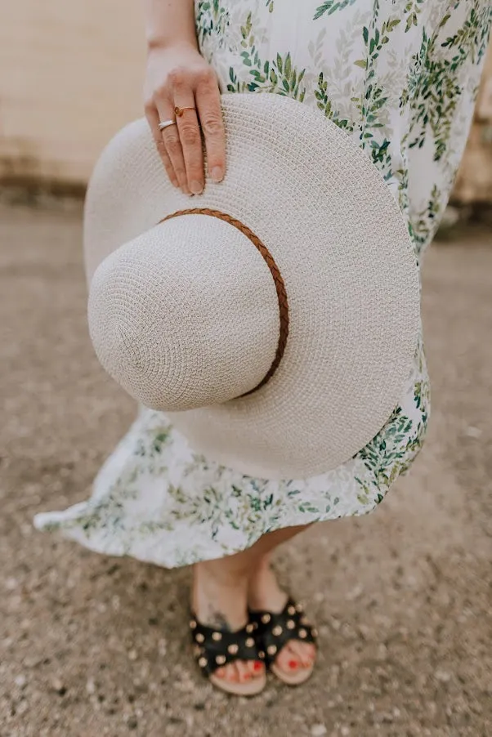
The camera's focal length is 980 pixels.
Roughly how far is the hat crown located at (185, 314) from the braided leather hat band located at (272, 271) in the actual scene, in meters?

approximately 0.095m

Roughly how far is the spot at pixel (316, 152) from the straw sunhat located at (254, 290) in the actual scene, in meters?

approximately 0.134m

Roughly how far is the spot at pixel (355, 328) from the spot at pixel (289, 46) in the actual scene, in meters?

approximately 0.260m

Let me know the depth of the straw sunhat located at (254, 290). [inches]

approximately 34.7in

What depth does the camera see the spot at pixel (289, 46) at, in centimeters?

approximately 87.7cm

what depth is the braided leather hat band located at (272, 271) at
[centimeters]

approximately 89.2cm

